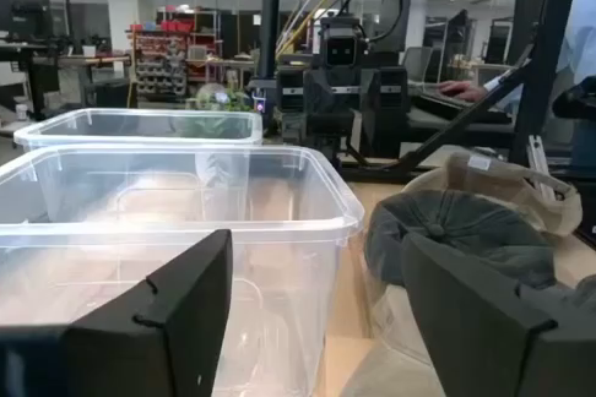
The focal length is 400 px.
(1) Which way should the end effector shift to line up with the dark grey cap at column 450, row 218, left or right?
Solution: Right.
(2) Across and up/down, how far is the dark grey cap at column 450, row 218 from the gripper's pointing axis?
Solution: Right 16.1 centimetres / down 12.4 centimetres.
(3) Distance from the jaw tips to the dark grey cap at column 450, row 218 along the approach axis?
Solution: Approx. 28.1 centimetres.
